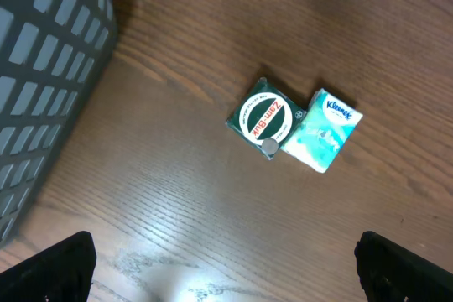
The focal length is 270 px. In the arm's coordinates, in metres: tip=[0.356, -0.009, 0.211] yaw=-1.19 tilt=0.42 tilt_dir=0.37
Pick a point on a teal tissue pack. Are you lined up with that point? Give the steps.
Teal tissue pack: at (315, 143)
Spot straight below the gripper: (219, 174)
Offset right in the image ≈ 0.097 m
Offset up in the image ≈ 0.037 m
Image right, in the arm's axes = (cos(yaw), sin(yaw)) = (cos(-1.19), sin(-1.19)) = (0.372, -0.928)
Image up, in the arm's axes = (-sin(yaw), cos(yaw)) = (0.928, 0.372)
Move = offset right · image right + offset up · image up = 0.097 · (0.372, -0.928) + 0.037 · (0.928, 0.372) = (0.070, -0.076) m
Goal = tip + move = (0.356, -0.009) + (0.070, -0.076) = (0.426, -0.085) m
Length of the move = √(0.070² + (-0.076)²) = 0.103 m
Lined up (within 0.02 m)? 0.103 ≥ 0.02, so no
